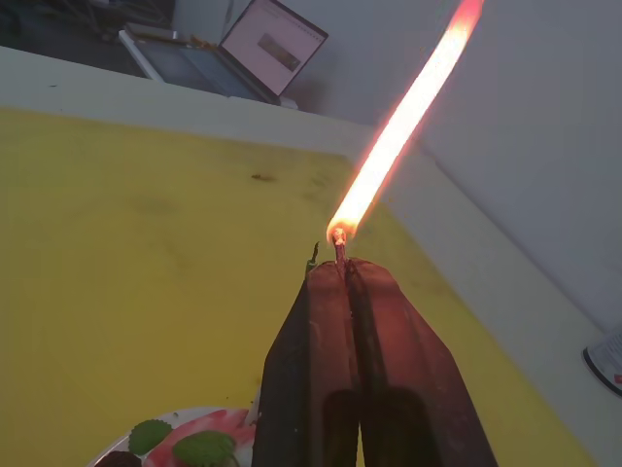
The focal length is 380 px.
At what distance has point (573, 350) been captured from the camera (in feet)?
1.43

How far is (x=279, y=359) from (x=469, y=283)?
1.410 feet

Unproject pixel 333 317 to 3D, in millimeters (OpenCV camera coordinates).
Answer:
(4, 15, 69)

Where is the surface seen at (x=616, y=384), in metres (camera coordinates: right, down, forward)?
(0.329, 0.160, 0.402)

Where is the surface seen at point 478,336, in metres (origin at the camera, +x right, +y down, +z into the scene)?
(0.157, 0.095, 0.354)

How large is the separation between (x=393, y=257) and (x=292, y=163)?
0.16 metres

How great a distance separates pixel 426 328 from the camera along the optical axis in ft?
0.23

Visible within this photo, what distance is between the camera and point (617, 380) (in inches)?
15.83

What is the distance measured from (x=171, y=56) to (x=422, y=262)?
33.47 inches

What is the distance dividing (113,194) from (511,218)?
589 mm

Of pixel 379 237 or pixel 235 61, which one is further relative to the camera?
pixel 235 61

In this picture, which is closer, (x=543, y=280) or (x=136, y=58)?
(x=543, y=280)

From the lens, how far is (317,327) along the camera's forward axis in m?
0.07

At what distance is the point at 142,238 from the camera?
0.871 ft

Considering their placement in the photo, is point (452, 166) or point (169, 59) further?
point (169, 59)

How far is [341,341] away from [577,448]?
13.87 inches

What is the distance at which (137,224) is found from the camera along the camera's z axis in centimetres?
27.4

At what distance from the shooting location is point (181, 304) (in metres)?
0.24

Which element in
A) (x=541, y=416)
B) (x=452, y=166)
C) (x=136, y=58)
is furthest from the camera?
(x=136, y=58)

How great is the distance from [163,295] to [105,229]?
0.220ft

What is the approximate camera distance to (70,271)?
0.736 ft

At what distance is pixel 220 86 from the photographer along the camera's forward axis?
0.90 meters

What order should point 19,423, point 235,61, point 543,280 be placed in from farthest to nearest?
point 235,61 > point 543,280 > point 19,423
